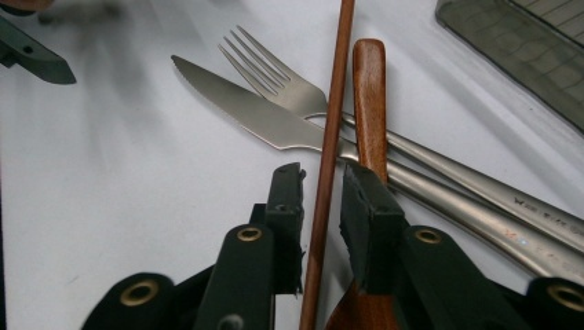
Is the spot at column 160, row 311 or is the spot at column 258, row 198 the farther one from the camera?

spot at column 258, row 198

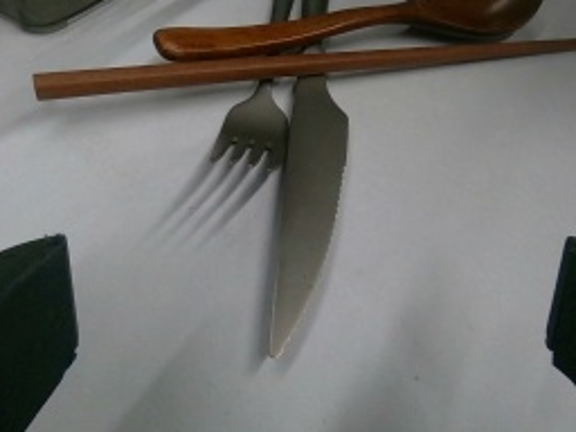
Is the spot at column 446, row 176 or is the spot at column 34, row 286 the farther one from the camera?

spot at column 446, row 176

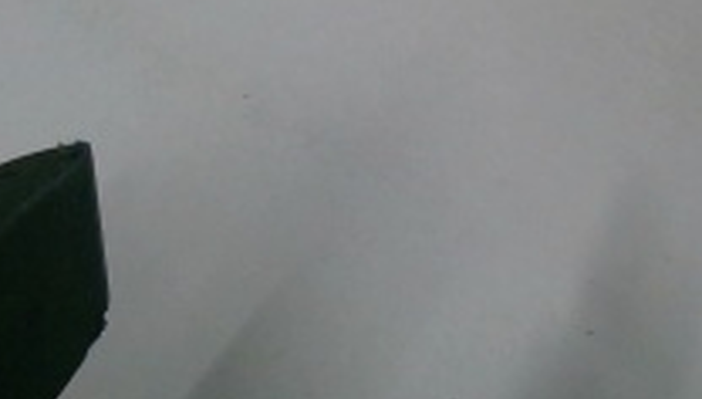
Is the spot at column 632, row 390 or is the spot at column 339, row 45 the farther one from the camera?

spot at column 339, row 45

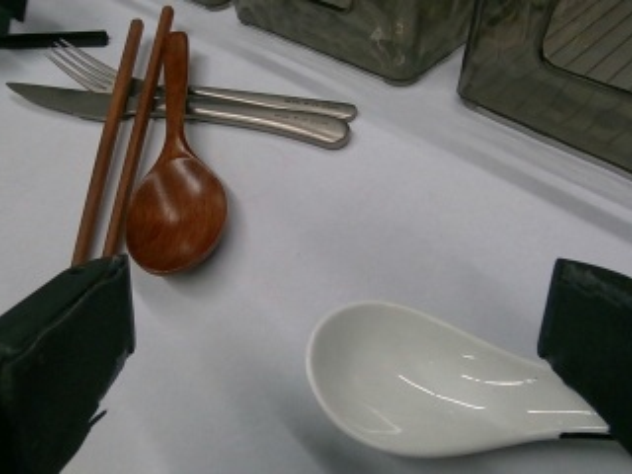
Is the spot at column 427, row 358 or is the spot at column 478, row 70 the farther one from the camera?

spot at column 478, row 70

